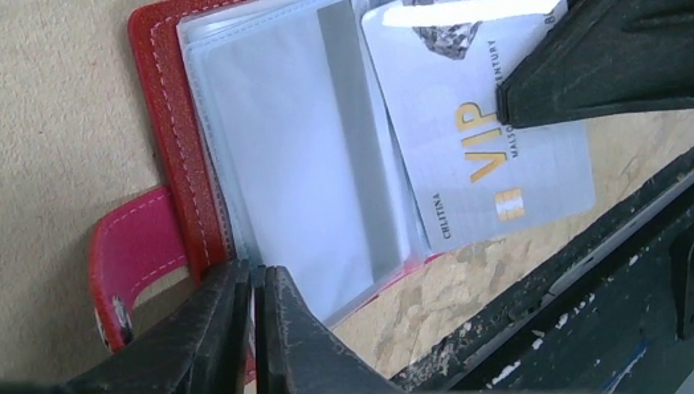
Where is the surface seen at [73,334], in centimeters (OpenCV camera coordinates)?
(-6.3, 3.2, 12.6)

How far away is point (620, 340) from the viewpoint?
331mm

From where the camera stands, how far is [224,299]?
0.370 ft

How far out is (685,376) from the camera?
16.05 inches

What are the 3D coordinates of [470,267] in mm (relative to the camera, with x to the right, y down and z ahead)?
(47, 27, 228)

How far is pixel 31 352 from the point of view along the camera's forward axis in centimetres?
12.0

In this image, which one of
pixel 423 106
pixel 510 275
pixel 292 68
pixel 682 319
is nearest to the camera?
pixel 292 68

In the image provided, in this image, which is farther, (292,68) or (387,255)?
(387,255)

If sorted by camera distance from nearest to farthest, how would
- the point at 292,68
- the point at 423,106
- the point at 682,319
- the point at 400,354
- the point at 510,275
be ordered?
the point at 292,68 < the point at 423,106 < the point at 400,354 < the point at 510,275 < the point at 682,319

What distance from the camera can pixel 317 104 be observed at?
0.152 m

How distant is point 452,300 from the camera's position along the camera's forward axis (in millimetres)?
225

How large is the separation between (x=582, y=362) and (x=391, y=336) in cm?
14.9

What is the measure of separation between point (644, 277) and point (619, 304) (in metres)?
0.027

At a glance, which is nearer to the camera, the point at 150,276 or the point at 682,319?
the point at 150,276

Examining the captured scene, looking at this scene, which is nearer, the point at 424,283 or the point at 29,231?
the point at 29,231

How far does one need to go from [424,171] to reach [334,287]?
0.045 m

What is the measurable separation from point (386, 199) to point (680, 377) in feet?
1.068

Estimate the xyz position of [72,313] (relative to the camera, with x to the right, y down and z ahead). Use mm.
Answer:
(-63, 27, 124)

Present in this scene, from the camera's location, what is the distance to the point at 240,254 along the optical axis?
14.4 cm

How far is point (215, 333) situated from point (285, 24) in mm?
81

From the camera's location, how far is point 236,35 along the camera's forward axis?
13.2cm

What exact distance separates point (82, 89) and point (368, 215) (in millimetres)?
90

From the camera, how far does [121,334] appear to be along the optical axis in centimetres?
12.2
